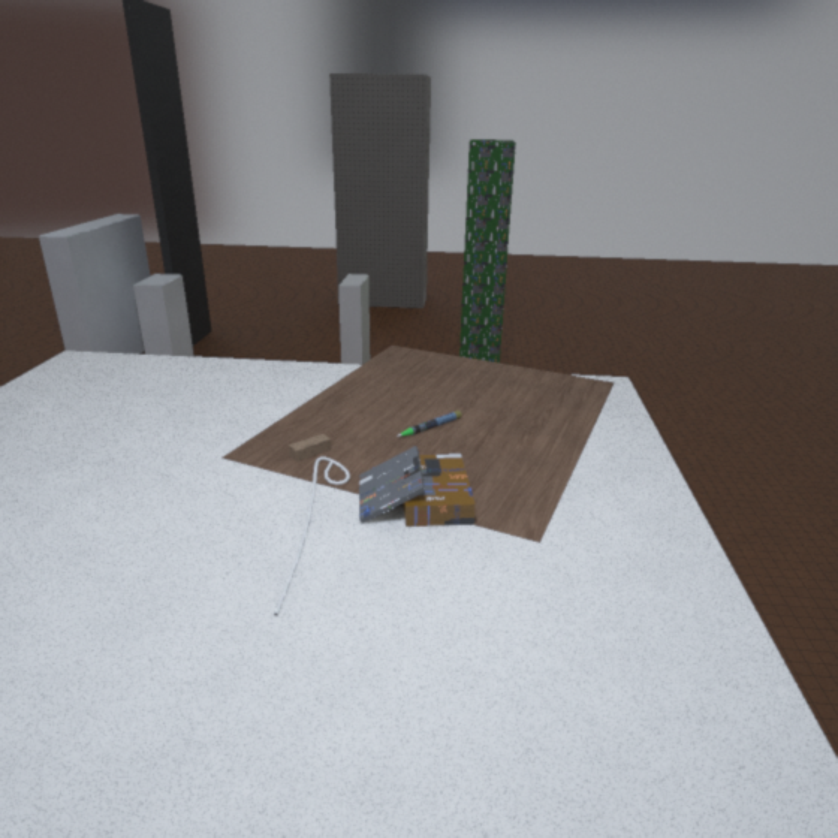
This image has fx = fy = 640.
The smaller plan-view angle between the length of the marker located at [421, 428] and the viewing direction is 50°.
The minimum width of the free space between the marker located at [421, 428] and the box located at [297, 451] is 9.2 centimetres.
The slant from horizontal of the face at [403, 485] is 29°.
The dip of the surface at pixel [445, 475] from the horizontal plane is 0°.
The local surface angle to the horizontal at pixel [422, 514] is 88°.
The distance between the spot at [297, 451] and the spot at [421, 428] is 17.9 centimetres.
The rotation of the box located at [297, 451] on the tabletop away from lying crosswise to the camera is 42°.
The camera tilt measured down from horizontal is 26°.
